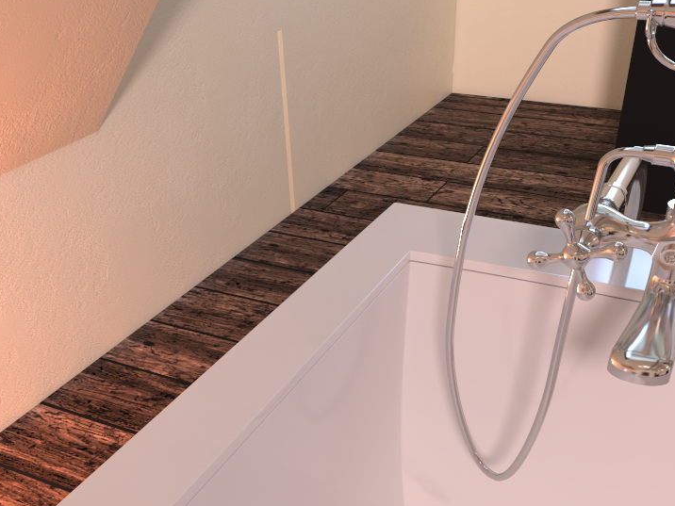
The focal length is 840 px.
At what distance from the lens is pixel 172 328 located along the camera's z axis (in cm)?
224

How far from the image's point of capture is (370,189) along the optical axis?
307cm

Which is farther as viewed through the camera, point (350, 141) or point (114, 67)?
point (350, 141)

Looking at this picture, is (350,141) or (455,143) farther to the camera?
(455,143)

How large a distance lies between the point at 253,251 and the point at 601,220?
191 cm

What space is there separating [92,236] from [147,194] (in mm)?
216

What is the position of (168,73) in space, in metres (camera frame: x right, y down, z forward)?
(-0.43, -0.45, 2.16)

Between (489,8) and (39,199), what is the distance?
2.64 metres

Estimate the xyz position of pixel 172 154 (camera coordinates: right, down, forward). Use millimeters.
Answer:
(-434, -260, 2232)

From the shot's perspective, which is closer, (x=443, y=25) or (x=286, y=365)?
(x=286, y=365)

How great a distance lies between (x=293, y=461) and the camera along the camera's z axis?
913mm

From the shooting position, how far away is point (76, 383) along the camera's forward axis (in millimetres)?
2024

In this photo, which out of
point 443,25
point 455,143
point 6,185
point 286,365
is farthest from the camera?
point 443,25

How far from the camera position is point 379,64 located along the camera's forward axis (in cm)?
331

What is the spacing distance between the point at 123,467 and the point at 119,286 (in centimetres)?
143

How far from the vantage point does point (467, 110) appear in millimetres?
3880

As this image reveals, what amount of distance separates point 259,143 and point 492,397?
1637 mm

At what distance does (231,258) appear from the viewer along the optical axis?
260cm

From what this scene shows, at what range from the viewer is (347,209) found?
9.56 ft

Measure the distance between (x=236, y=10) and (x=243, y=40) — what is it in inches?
3.5

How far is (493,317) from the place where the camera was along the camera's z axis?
3.62 ft

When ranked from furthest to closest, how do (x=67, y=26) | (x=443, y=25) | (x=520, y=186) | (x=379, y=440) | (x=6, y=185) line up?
(x=443, y=25), (x=520, y=186), (x=6, y=185), (x=67, y=26), (x=379, y=440)

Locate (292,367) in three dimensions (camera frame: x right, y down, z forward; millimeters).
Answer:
(-48, 122, 882)
